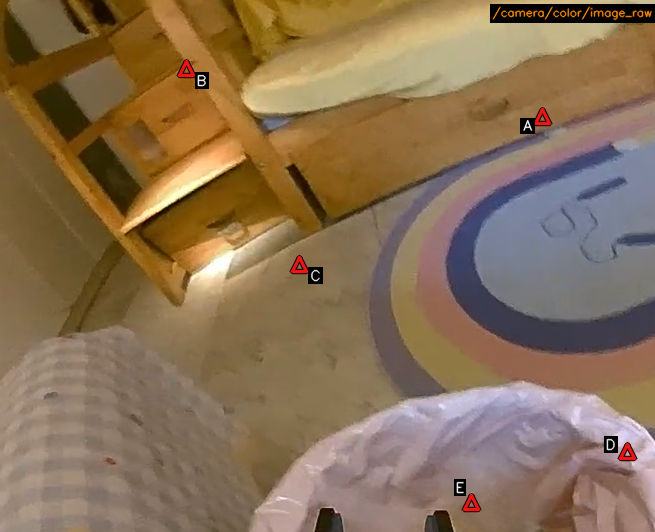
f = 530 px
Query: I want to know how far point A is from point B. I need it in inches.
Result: 39.2
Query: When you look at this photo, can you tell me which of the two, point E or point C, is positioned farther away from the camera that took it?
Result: point C
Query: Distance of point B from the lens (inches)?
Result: 58.4
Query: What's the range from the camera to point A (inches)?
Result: 46.3
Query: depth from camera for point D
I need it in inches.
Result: 9.8
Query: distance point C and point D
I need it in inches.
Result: 41.8
